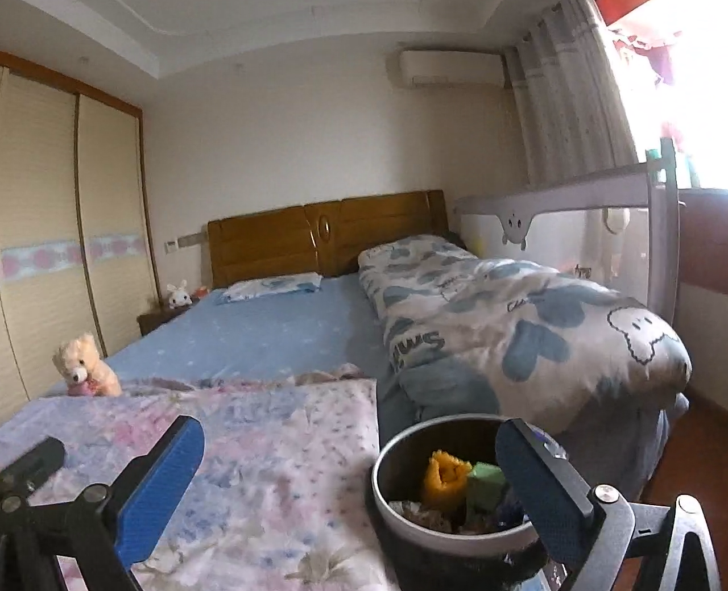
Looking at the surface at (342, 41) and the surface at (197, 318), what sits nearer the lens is the surface at (197, 318).
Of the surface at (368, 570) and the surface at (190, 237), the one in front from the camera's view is the surface at (368, 570).
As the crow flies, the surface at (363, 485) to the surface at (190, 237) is two hundred sixty-seven centimetres.
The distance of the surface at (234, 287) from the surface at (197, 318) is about sixty-five centimetres.
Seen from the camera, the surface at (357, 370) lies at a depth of seventy-three centimetres.
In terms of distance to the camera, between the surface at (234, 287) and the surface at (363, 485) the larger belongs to the surface at (234, 287).
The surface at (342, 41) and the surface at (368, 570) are two hundred seventy-three centimetres apart.
